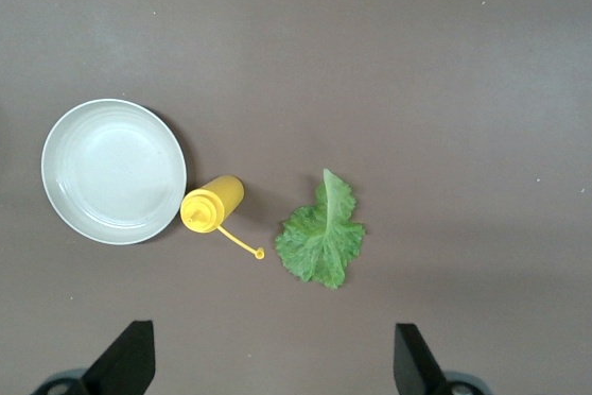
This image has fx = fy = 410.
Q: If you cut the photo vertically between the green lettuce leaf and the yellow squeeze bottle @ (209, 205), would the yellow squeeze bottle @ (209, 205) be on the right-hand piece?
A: no
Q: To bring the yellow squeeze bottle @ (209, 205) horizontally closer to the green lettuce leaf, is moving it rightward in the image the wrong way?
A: no
